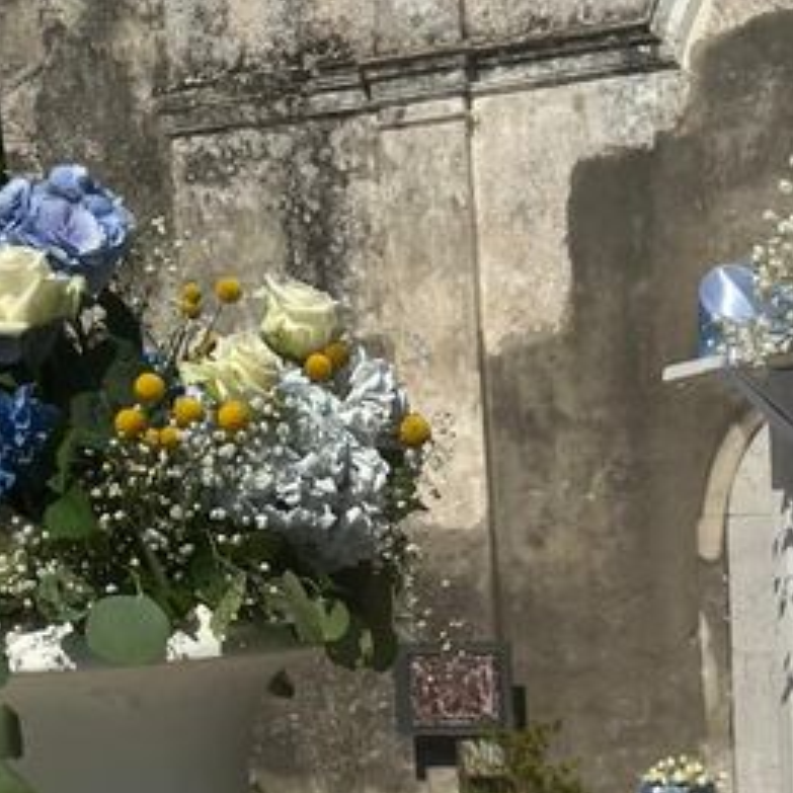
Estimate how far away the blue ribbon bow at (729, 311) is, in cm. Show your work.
Edges: (720, 264), (720, 352)
Real span ≈ 13.1 cm
Apparent span = 352 - 264 = 88 px
Focal length ≈ 1710 px
Distance from the camera = focal length × real span / apparent span = 1710 × 13.1 / 88 = 254.6 cm
